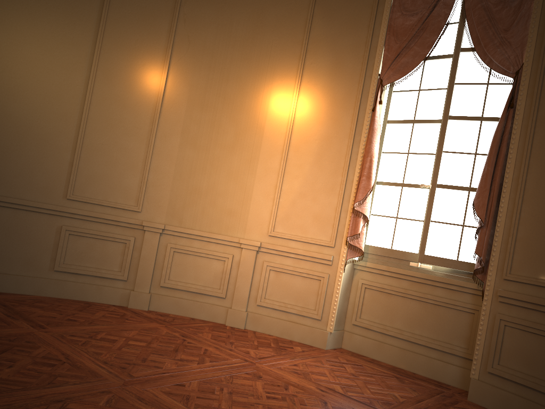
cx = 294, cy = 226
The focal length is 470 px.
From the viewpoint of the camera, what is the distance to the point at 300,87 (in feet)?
15.8

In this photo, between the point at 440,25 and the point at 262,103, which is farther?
the point at 262,103

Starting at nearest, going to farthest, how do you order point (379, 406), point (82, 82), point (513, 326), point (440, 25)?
point (379, 406) → point (513, 326) → point (440, 25) → point (82, 82)

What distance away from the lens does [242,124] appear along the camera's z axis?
489 cm

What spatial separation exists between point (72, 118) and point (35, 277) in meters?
1.58

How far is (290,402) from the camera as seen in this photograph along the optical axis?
9.45ft

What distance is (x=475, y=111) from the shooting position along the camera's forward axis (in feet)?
13.6

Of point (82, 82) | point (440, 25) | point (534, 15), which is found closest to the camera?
point (534, 15)

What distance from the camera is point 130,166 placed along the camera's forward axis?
480cm

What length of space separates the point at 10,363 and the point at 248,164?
9.32 feet

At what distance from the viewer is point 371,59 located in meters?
4.60

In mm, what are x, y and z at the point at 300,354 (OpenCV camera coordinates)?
(58, 1119, 4108)

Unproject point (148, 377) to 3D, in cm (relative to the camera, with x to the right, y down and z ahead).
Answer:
(-89, 92, 287)

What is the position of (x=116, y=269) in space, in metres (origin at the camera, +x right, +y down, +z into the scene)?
(-1.80, 0.44, 4.79)

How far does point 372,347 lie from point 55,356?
8.94 ft

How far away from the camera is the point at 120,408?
236 cm

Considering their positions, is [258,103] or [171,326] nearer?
[171,326]

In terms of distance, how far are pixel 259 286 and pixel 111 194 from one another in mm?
1763

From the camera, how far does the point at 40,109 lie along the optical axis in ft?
14.8

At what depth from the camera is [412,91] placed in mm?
4597

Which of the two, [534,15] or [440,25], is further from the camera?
[440,25]

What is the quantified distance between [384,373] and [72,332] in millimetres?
2513

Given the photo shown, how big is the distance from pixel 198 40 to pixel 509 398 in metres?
4.33
